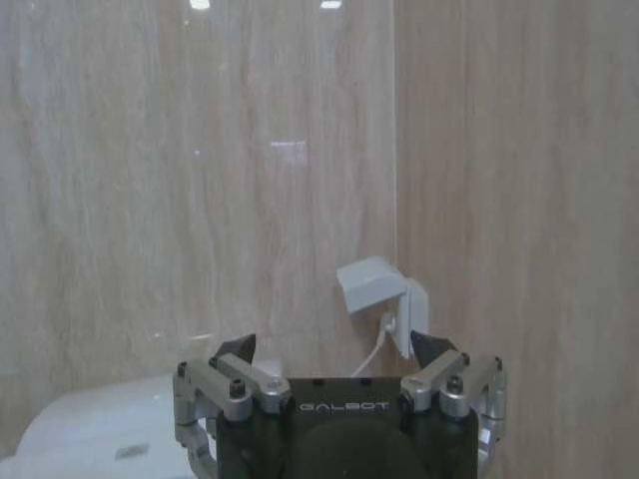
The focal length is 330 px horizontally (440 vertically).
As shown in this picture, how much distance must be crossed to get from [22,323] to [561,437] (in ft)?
2.87

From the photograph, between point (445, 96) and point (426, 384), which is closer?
point (426, 384)

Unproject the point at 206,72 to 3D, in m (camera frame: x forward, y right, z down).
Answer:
(0.612, -0.220, -0.249)

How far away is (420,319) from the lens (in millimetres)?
577

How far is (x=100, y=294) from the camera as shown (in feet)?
2.09

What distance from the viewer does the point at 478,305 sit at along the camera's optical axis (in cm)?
43.4

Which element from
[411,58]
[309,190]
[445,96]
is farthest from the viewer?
[309,190]

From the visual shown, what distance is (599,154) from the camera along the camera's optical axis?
10.40 inches

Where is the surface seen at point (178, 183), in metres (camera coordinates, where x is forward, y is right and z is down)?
(0.630, -0.281, -0.093)

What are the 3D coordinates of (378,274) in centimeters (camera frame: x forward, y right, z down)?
(57.9, 10.2, 3.9)

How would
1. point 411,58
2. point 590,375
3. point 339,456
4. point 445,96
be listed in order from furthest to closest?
point 411,58 → point 445,96 → point 590,375 → point 339,456

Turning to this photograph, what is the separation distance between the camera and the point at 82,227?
0.61 meters

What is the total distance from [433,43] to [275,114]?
11.99 inches

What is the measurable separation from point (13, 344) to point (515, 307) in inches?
34.04

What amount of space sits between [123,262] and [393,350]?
569 millimetres

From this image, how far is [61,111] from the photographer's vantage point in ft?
1.93

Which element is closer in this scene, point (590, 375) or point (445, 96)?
point (590, 375)

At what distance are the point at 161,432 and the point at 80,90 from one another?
19.07 inches

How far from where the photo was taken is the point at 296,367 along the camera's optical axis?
0.71m

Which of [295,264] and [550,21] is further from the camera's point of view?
[295,264]

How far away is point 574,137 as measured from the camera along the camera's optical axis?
0.937ft

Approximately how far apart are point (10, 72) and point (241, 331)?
1.781 feet

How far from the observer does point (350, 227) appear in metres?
0.69
